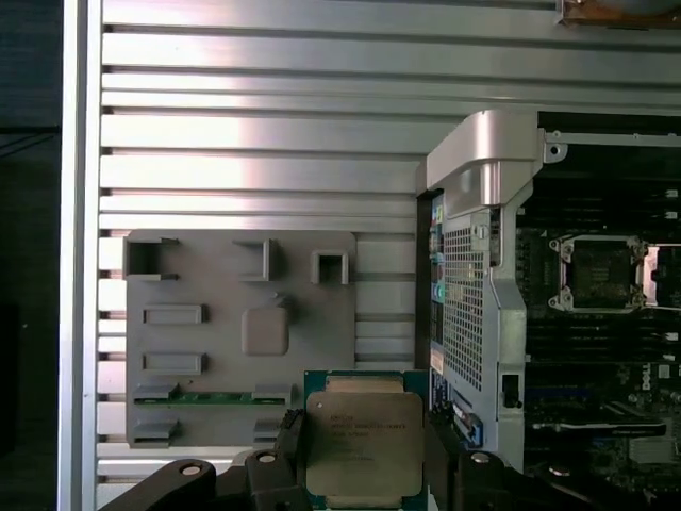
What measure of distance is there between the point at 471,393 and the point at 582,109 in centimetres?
32.2

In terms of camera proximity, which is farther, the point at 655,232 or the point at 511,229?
the point at 655,232

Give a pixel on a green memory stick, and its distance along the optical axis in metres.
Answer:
[214,399], 0.384 metres

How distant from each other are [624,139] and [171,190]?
0.37m

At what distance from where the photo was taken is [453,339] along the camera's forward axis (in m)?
0.33

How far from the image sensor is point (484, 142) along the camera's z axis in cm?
25.1

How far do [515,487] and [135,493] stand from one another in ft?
0.30

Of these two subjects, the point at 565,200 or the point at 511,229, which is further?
the point at 565,200

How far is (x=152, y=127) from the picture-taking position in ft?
1.33

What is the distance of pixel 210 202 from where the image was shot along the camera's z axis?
40.9 centimetres

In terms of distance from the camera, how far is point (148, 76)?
0.41m

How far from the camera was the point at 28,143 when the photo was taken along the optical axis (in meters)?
1.08

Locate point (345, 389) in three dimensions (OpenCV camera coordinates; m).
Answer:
(0.002, 0.047, 0.155)

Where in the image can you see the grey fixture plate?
(239, 331)

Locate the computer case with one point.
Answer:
(479, 277)

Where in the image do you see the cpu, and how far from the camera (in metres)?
(364,445), 0.152 metres

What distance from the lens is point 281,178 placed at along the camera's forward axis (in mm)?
411

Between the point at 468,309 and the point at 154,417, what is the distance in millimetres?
307

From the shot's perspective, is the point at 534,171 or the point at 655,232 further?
the point at 655,232

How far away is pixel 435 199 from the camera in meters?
0.39

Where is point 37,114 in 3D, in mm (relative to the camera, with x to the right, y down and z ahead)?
(-877, -427, 1212)
